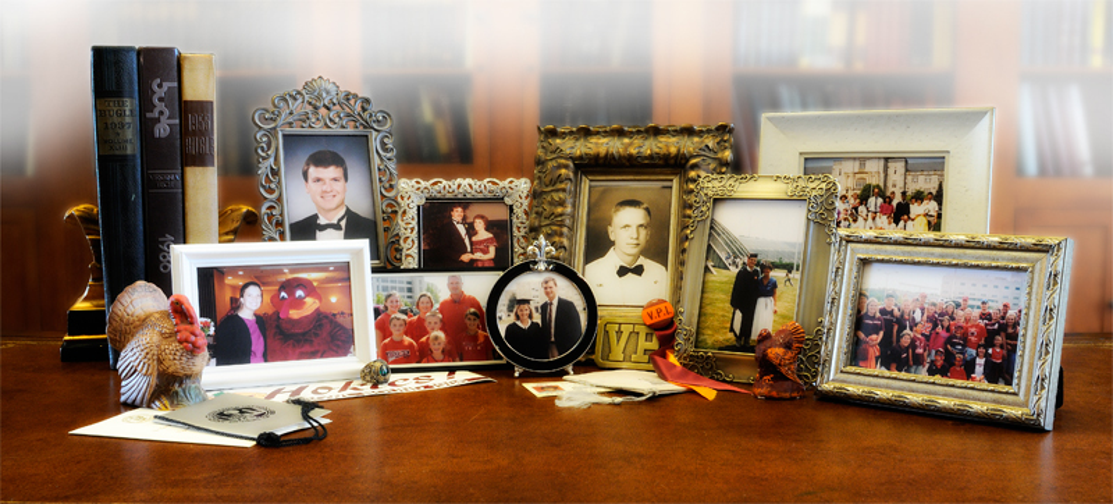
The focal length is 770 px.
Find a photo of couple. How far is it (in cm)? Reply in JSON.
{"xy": [750, 272], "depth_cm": 74.3}
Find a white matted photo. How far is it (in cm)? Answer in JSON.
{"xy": [889, 149], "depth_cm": 78.9}
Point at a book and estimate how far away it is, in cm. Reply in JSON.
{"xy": [118, 169], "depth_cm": 76.2}
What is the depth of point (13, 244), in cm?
102.2
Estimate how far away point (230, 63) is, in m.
0.97
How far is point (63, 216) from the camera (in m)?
1.01
